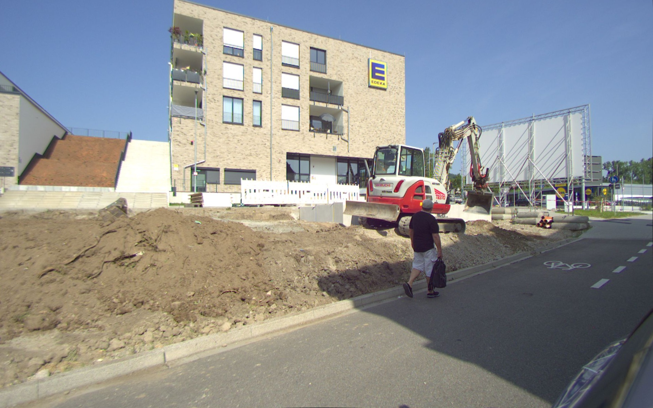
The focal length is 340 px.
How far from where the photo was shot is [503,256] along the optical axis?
933 centimetres

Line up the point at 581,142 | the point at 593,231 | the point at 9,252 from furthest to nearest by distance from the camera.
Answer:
the point at 581,142 > the point at 593,231 > the point at 9,252

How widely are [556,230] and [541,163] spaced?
3804mm

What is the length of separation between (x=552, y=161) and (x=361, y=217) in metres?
12.7

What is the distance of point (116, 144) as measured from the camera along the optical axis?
34.7 metres

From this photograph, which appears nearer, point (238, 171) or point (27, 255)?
point (27, 255)

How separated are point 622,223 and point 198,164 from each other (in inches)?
1145

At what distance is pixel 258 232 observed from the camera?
7.38 metres

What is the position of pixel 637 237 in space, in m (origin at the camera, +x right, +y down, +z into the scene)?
(12.38, 1.40, 13.24)

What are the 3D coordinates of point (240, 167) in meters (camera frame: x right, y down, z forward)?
(-7.51, -2.90, 31.12)

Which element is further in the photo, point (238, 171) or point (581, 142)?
point (238, 171)

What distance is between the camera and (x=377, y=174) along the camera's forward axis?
10.6 m

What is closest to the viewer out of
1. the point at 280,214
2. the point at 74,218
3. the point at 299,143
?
the point at 74,218

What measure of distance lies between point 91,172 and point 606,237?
34.0 m

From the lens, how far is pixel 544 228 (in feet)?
52.7

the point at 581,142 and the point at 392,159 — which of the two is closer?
the point at 392,159

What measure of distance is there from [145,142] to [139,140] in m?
0.68

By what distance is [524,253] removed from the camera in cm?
1003

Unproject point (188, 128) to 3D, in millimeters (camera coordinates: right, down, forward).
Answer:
(-11535, -5983, 29269)

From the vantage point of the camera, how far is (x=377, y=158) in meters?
10.6

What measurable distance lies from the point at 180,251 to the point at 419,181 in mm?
6133

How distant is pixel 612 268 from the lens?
25.4ft

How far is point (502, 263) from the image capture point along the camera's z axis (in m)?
8.92
